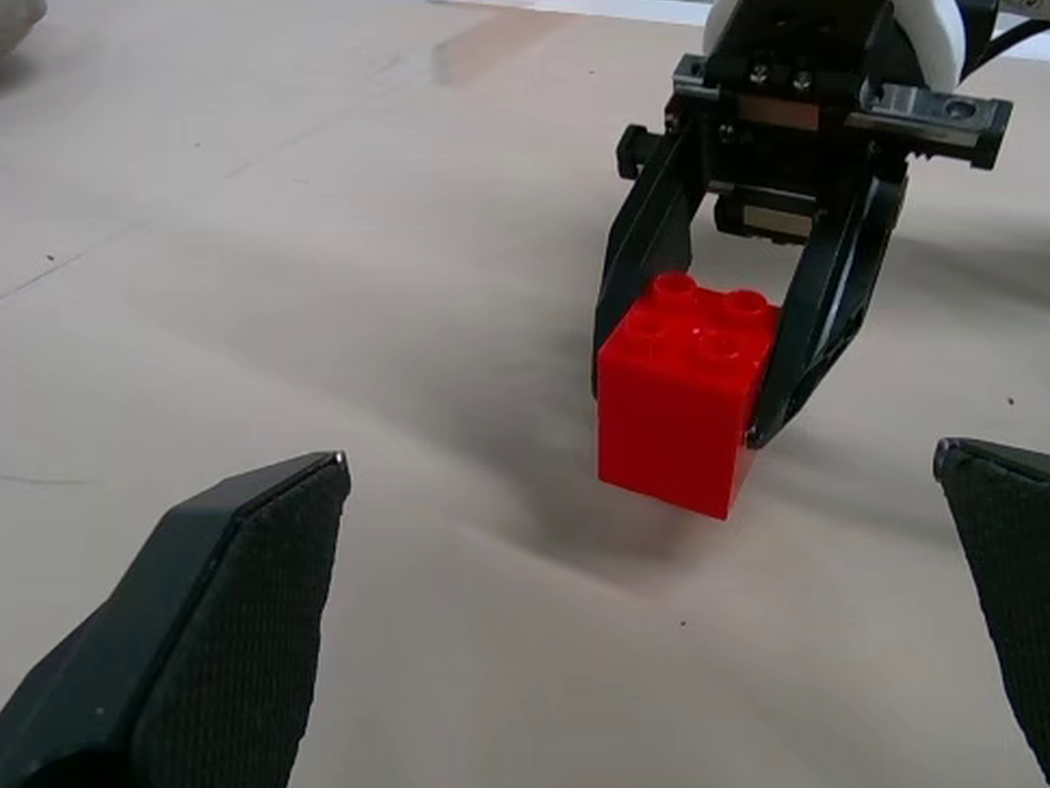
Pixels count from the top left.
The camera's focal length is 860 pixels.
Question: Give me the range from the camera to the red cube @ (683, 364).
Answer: The camera is 0.17 m from the red cube @ (683, 364).

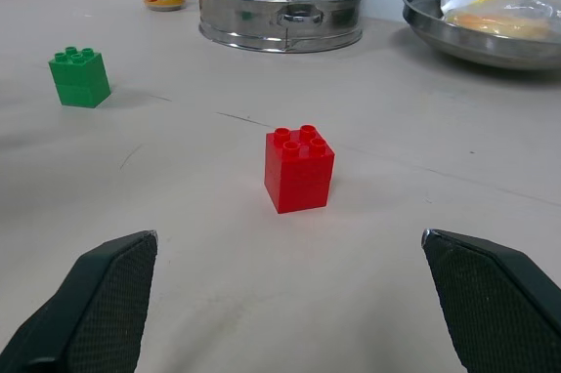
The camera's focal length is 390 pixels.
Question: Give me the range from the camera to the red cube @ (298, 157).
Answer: The camera is 0.19 m from the red cube @ (298, 157).

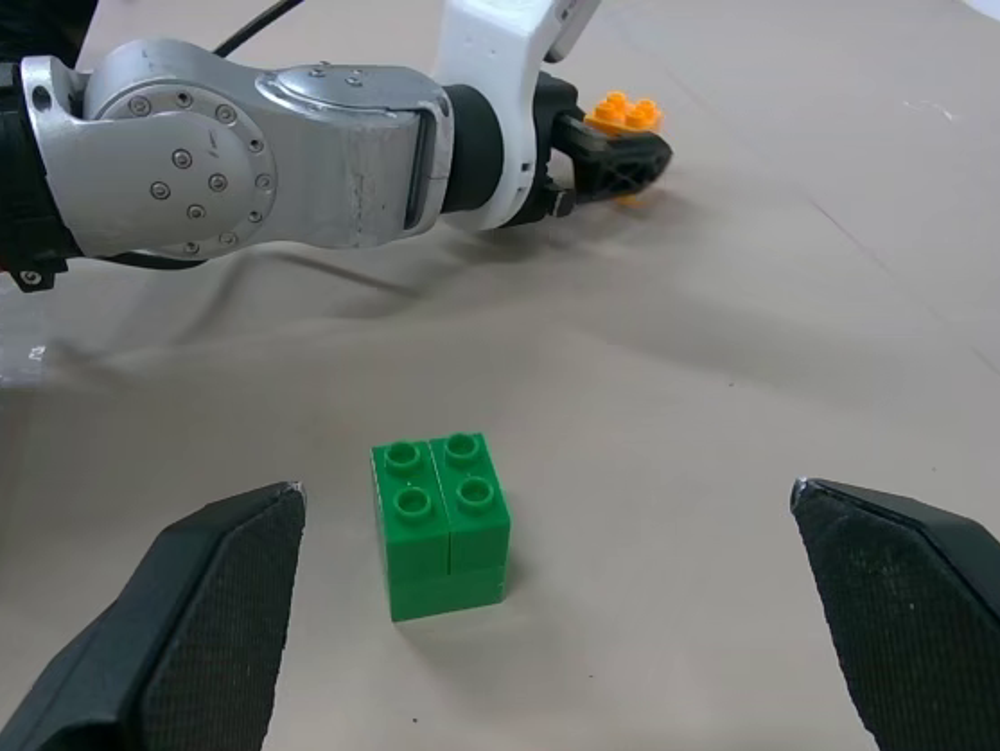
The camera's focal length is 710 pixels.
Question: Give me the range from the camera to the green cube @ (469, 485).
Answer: The camera is 0.18 m from the green cube @ (469, 485).

